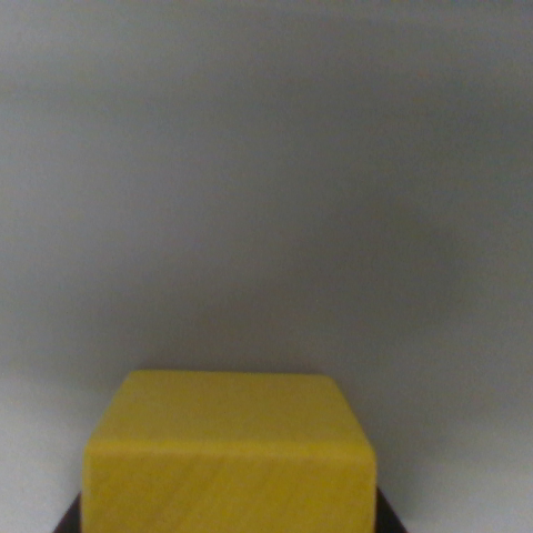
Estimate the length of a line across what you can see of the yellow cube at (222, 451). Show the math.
Real span ≈ 4.2 cm
Edge pixels: (86, 451), (372, 451)
Apparent span = 372 - 86 = 286 px
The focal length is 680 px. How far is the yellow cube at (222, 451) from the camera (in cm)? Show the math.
Depth = focal length · real span / apparent span = 680 · 4.2 / 286 = 10.0 cm
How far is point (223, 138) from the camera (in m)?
0.13
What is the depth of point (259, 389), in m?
0.13
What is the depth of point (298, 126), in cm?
13.4
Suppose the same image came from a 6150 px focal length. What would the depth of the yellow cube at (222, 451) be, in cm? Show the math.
Depth = focal length · real span / apparent span = 6150 · 4.2 / 286 = 90.3 cm
